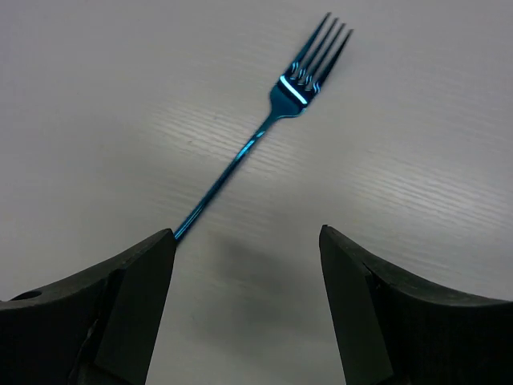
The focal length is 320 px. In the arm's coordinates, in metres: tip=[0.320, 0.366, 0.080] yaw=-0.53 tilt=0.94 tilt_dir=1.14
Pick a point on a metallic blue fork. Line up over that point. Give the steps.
Metallic blue fork: at (294, 90)
Where the gripper would land: (260, 230)
Error right in the image ≈ 0.022 m
Error up in the image ≈ 0.083 m
Image right, in the arm's axes = (cos(yaw), sin(yaw)) = (cos(-0.53), sin(-0.53)) = (0.863, -0.506)
Image up, in the arm's axes = (-sin(yaw), cos(yaw)) = (0.506, 0.863)
Move = error right × image right + error up × image up = 0.022 × (0.863, -0.506) + 0.083 × (0.506, 0.863) = (0.061, 0.060) m
Target = tip + move = (0.320, 0.366) + (0.061, 0.060) = (0.381, 0.426) m
Length of the move = √(0.061² + 0.060²) = 0.086 m
Lined up to begin with (within 0.02 m)? 0.086 ≥ 0.02, so no
